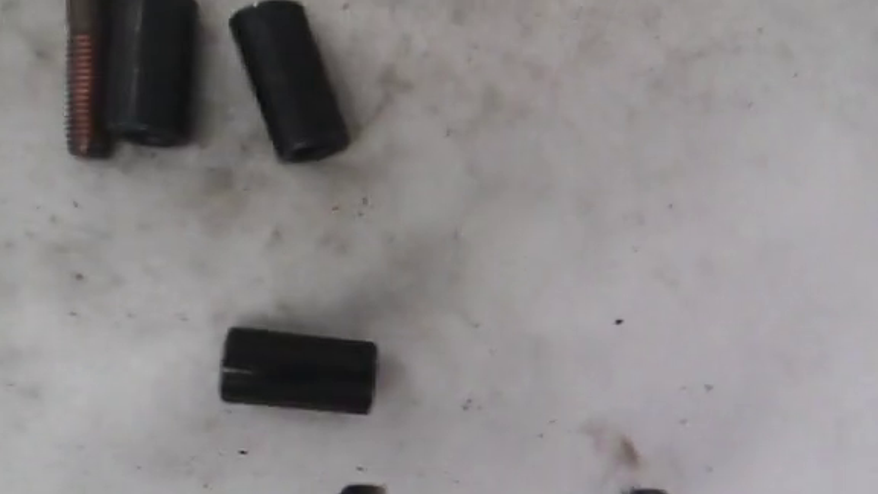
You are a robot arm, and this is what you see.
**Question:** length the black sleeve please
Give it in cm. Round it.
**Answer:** 3 cm

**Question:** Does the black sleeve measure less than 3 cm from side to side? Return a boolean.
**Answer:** true

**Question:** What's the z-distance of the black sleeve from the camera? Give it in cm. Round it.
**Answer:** 17 cm

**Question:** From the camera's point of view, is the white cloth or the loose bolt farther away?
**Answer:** the white cloth

